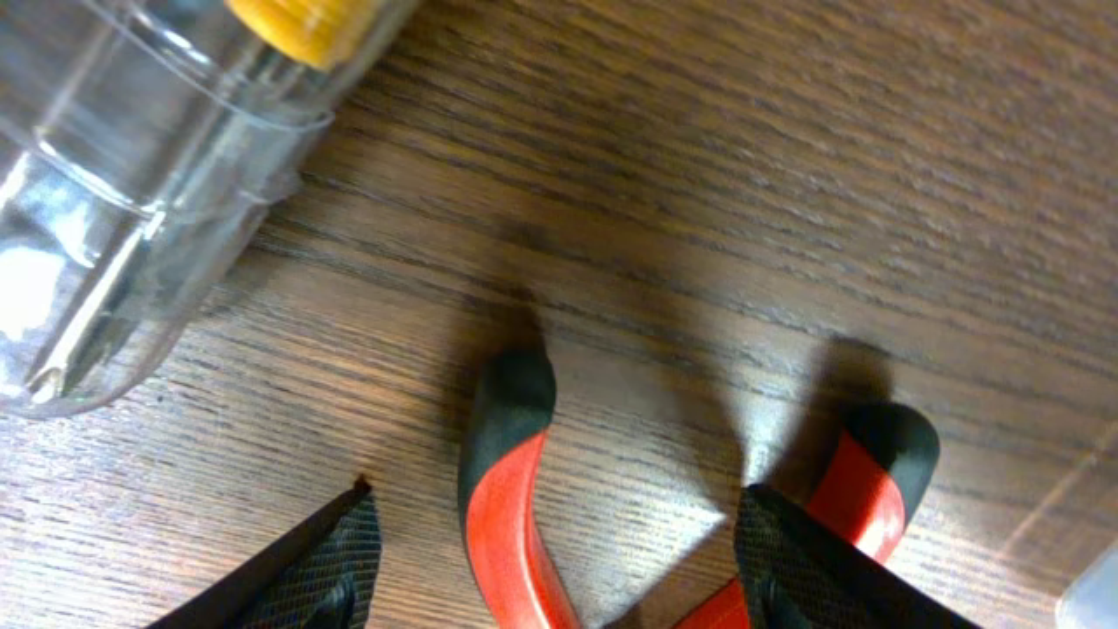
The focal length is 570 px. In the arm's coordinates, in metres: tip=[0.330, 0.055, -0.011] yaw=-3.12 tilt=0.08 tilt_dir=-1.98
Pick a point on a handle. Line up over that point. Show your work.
Handle: at (514, 400)
Going straight down, the gripper lands at: (554, 508)
Gap right in the image ≈ -0.005 m
Gap up in the image ≈ 0.027 m
Image right, in the arm's axes = (cos(yaw), sin(yaw)) = (cos(-3.12), sin(-3.12)) = (-1.000, -0.022)
Image up, in the arm's axes = (-sin(yaw), cos(yaw)) = (0.022, -1.000)
Move = gap right * image right + gap up * image up = -0.005 * (-1.000, -0.022) + 0.027 * (0.022, -1.000) = (0.006, -0.027) m
Target = tip + move = (0.330, 0.055) + (0.006, -0.027) = (0.336, 0.028) m
Length of the move = sqrt(0.006^2 + (-0.027)^2) = 0.028 m
Lined up already (within 0.02 m)? 0.028 >= 0.02, so no
